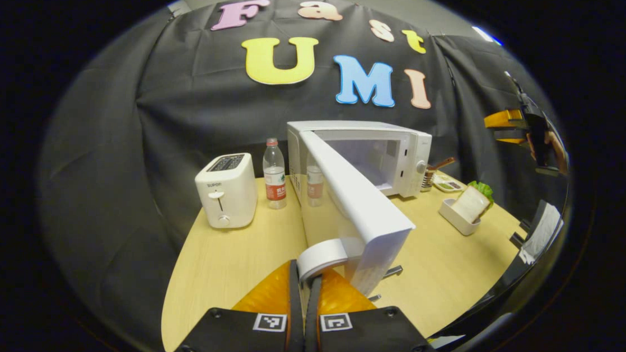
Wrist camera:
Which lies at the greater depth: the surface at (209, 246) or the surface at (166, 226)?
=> For the surface at (209, 246) versus the surface at (166, 226), the deeper object is the surface at (166, 226).
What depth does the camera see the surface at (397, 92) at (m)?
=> The surface at (397, 92) sits 0.815 meters from the camera.
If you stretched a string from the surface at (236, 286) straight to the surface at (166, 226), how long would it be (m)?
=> The vector from the surface at (236, 286) to the surface at (166, 226) has a length of 0.670 meters.
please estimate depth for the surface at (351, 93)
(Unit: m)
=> The surface at (351, 93) lies at roughly 0.766 meters from the camera.
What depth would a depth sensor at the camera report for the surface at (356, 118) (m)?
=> The surface at (356, 118) lies at roughly 0.824 meters from the camera.
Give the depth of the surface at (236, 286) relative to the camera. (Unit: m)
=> The surface at (236, 286) appears at a camera distance of 0.262 meters.
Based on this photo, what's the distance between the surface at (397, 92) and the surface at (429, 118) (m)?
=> The estimated distance from the surface at (429, 118) to the surface at (397, 92) is 0.307 meters.
